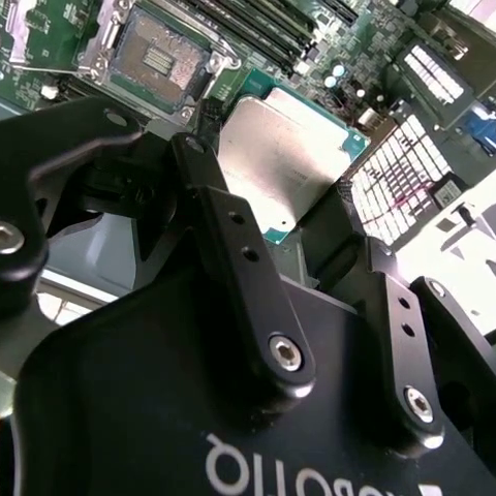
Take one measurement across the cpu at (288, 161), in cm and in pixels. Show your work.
Physical size ≈ 4.6 cm
Edges: (233, 111), (323, 193)
Size in the image = √((323 - 233)² + (193 - 111)²) = 122 px
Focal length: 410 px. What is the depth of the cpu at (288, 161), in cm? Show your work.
Depth = focal length · physical size / size in the image = 410 · 4.6 / 122 = 15.5 cm
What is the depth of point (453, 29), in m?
0.240
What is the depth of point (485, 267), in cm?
45.4
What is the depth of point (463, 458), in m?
0.083
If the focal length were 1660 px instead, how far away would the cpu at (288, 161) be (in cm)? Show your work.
Depth = focal length · physical size / size in the image = 1660 · 4.6 / 122 = 62.6 cm
